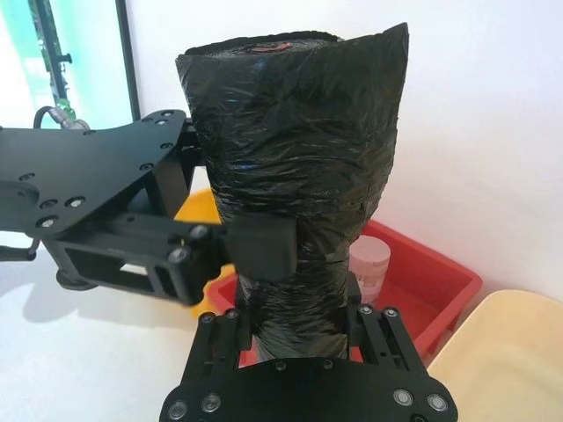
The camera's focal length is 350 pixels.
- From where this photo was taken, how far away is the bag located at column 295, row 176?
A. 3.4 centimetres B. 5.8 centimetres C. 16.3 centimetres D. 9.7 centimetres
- D
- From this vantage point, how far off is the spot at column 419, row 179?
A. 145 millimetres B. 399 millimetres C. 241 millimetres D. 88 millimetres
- B
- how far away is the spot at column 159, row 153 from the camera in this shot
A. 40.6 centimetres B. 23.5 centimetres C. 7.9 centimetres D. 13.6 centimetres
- D
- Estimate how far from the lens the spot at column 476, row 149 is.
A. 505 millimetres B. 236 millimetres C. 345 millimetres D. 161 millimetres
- C
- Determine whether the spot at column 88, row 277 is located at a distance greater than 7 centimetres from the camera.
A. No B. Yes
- B
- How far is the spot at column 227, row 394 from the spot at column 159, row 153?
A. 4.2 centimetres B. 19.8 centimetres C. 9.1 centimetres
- C
